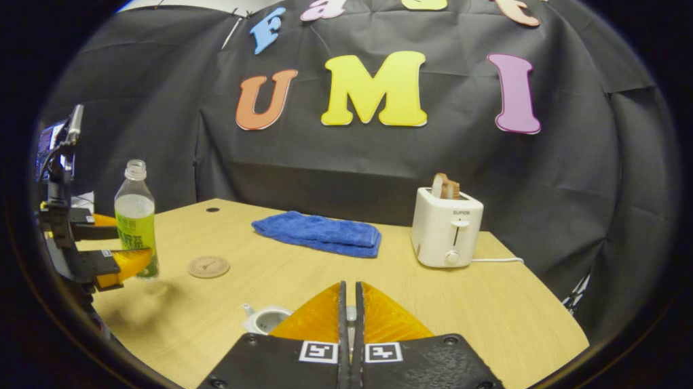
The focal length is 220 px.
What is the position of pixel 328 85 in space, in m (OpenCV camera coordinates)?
(-0.069, -0.437, 0.670)

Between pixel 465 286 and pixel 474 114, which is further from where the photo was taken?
pixel 474 114

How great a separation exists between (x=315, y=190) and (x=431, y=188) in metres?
0.380

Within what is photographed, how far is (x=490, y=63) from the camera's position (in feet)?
1.370

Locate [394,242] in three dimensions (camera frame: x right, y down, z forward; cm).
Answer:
(13.0, 14.9, 56.3)

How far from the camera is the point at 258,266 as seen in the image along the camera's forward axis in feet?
1.286

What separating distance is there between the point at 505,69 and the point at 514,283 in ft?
2.086

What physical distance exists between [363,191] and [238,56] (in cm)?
104.9

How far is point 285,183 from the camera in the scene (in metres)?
0.775

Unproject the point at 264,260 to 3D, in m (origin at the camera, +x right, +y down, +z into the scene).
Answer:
(-0.179, 0.162, 0.421)

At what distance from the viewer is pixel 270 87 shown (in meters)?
0.763

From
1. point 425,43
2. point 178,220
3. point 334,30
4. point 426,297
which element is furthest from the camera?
point 334,30

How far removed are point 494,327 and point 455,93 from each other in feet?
2.130

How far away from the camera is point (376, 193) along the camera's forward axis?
66.2 cm

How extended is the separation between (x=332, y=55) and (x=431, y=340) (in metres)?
0.877

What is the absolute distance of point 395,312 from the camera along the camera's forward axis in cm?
9.8

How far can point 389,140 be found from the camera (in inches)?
24.39

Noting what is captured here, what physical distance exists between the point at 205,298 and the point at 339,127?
646mm

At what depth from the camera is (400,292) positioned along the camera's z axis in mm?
333

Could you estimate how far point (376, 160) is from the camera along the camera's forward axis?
642 millimetres

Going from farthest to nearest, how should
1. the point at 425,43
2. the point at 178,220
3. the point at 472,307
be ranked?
the point at 178,220, the point at 425,43, the point at 472,307

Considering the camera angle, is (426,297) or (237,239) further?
(237,239)

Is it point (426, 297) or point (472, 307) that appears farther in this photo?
point (426, 297)
